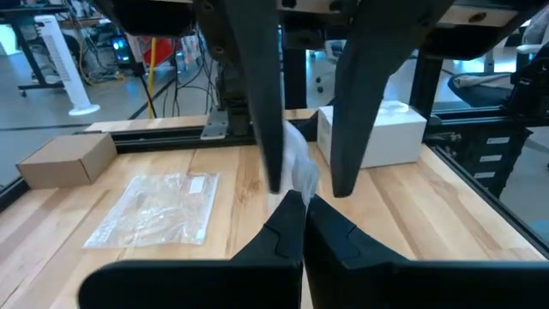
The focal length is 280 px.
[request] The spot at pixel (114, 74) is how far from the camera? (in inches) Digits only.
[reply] 160.7
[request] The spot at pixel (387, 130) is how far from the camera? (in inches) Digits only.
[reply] 17.4
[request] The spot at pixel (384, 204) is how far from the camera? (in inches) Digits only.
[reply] 15.6
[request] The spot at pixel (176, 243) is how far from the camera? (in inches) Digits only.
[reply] 13.9
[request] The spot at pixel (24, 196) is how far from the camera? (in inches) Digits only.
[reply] 18.1
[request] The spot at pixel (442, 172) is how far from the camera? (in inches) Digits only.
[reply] 17.9
